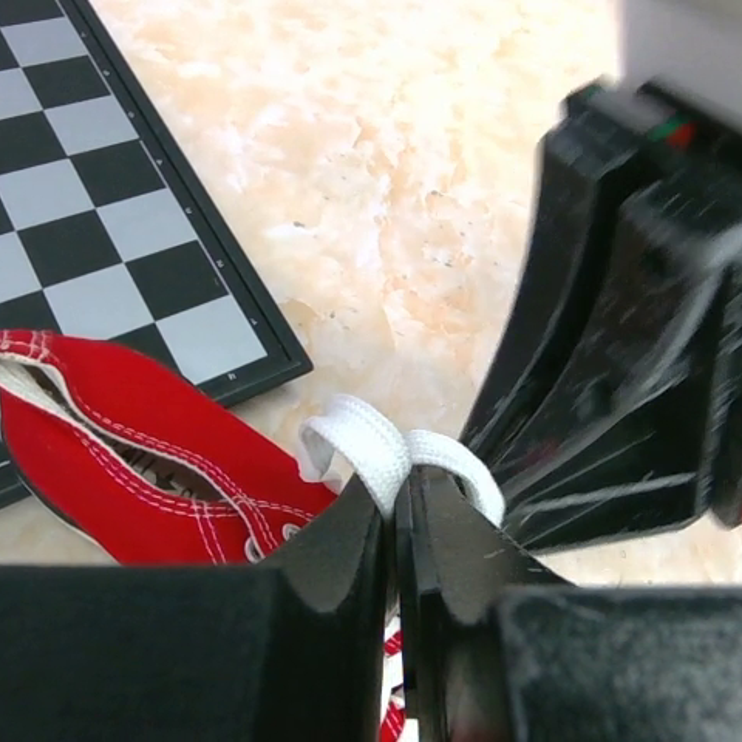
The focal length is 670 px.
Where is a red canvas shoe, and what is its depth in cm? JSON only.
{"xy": [161, 475], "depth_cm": 20.7}
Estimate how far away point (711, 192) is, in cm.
11.8
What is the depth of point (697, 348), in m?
0.14
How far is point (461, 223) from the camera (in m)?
0.38
